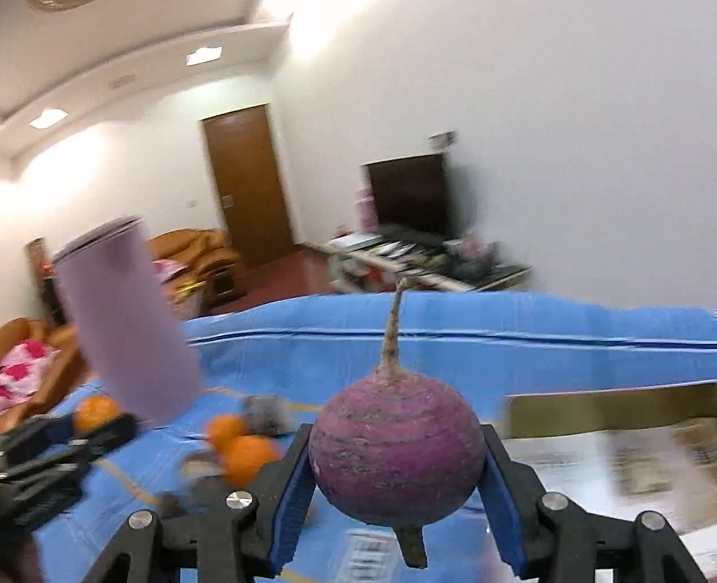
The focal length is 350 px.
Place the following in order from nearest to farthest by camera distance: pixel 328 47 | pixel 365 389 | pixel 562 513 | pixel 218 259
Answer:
pixel 562 513 < pixel 365 389 < pixel 328 47 < pixel 218 259

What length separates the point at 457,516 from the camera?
174mm

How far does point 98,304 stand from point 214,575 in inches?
13.32

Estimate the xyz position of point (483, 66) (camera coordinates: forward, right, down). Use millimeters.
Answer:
(1284, 525, -1053)

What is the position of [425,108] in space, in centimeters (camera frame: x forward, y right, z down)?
(174.6, 34.0, -103.9)

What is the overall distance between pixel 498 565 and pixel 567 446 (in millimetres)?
103

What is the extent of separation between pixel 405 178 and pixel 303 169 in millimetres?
2245

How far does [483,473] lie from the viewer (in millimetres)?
87

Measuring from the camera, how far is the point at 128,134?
339.5 cm

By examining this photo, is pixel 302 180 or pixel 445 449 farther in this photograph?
pixel 302 180

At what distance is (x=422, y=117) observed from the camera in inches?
70.56

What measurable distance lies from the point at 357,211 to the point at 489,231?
144.3cm

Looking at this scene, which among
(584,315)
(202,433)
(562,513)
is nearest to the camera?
(562,513)

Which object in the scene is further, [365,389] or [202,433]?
[202,433]

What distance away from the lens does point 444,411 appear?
0.278 ft

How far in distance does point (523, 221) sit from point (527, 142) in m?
0.36

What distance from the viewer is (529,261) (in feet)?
4.78

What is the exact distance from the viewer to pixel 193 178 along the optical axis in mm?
3933

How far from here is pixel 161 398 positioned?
1.087 feet

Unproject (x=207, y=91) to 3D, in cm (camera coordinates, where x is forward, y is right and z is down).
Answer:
(370.9, -198.2, -264.2)

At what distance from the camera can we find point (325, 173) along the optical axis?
3261mm

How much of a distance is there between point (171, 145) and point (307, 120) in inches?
73.95

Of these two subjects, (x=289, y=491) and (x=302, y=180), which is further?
(x=302, y=180)
